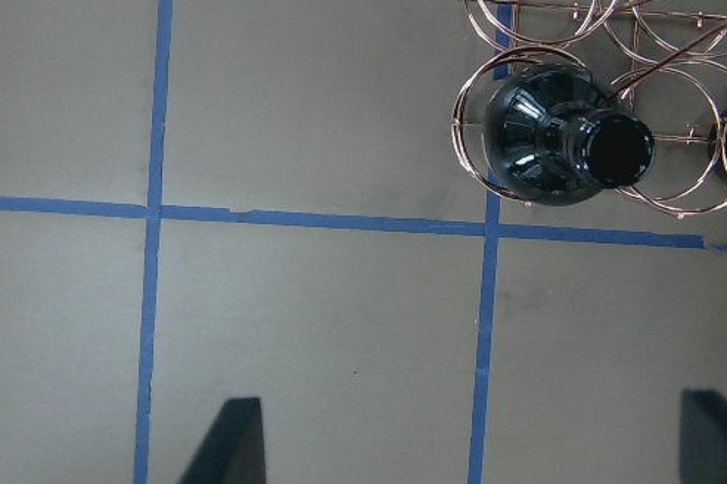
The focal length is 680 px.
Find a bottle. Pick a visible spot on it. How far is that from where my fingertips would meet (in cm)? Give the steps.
Where the fingertips would meet: at (467, 408), depth: about 16.0 cm
Bottle: at (562, 142), depth: about 27.9 cm
Forward = object depth - fingertip depth = 27.9 - 16.0 = 11.9 cm
Right of the fingertips: about 4.7 cm
Down from the fingertips: about -6.4 cm
Distance = sqrt(forward^2 + right^2 + down^2) = sqrt(11.9^2 + 4.7^2 + (-6.4)^2) = 14.3 cm
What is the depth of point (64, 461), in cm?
49.7
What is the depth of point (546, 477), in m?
0.497
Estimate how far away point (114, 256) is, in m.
0.492
